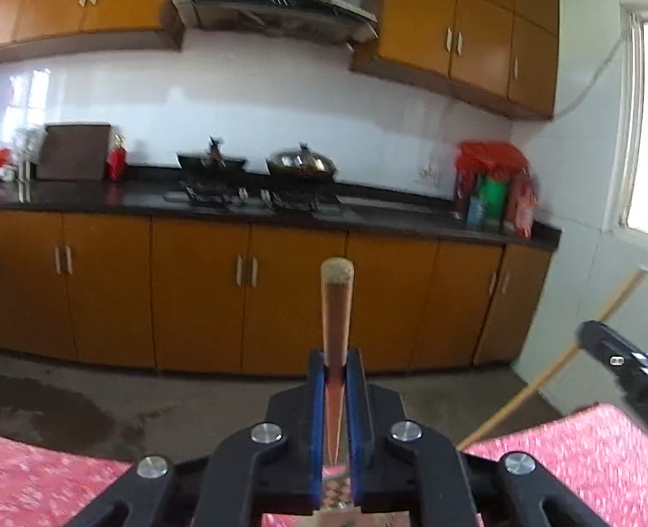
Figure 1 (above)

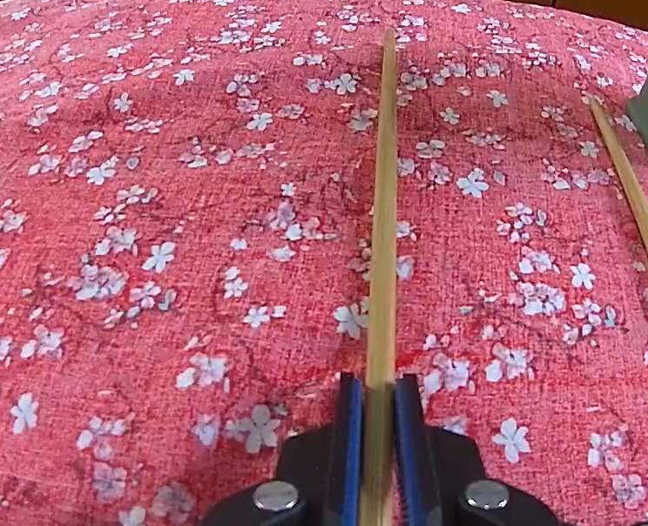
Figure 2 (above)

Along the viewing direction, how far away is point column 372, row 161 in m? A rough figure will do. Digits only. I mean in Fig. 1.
2.0
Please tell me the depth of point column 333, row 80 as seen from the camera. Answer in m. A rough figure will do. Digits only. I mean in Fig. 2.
0.2
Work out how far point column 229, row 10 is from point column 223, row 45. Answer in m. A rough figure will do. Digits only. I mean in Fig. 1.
0.4
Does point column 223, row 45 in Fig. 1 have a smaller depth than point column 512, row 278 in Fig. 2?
No
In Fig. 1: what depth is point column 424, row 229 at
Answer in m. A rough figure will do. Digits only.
1.6
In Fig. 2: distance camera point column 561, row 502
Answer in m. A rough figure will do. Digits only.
0.1
